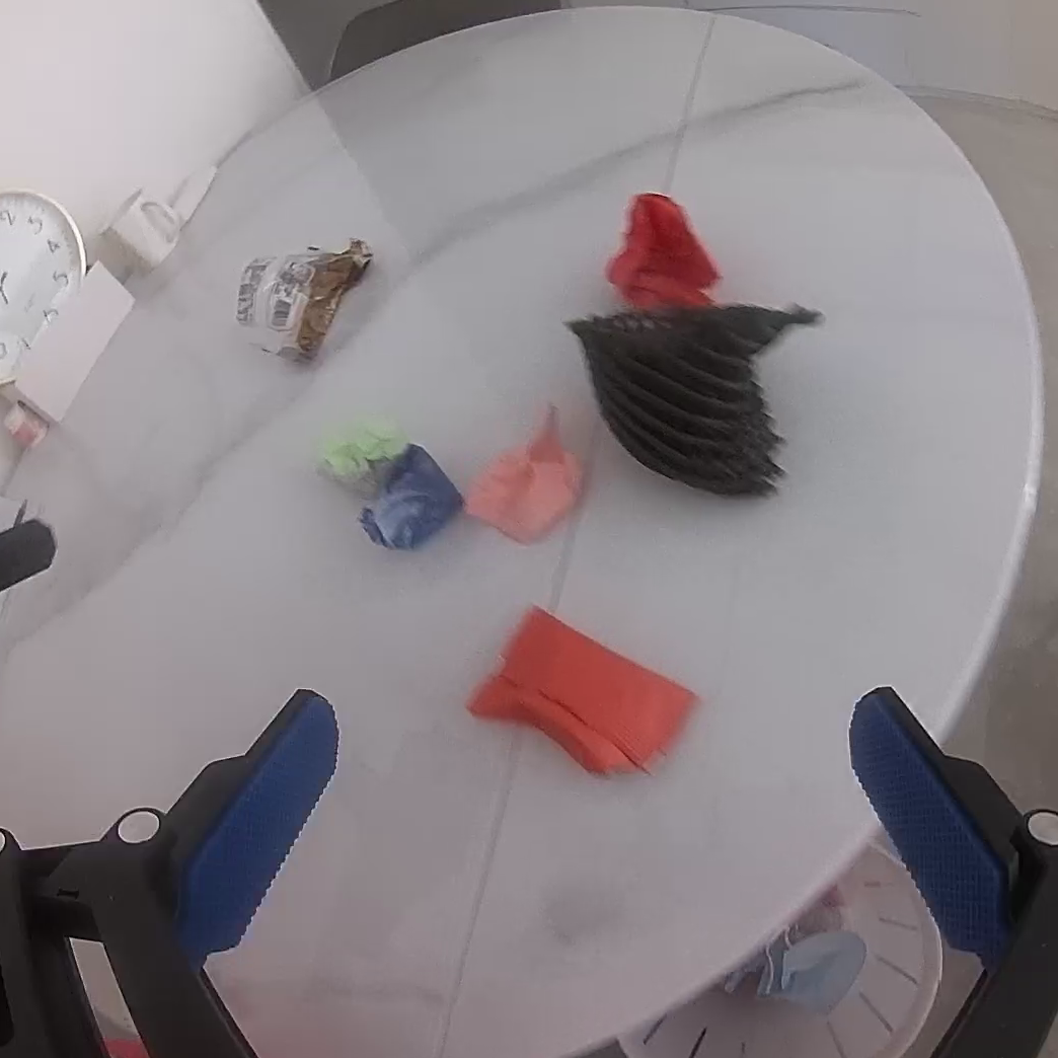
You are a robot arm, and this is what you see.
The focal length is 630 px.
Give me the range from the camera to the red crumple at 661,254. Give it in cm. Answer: About 31.5 centimetres
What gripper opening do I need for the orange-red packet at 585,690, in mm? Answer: About 44 millimetres
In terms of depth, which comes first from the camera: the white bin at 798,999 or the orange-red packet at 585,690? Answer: The orange-red packet
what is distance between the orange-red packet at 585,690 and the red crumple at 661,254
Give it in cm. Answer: About 22.7 centimetres
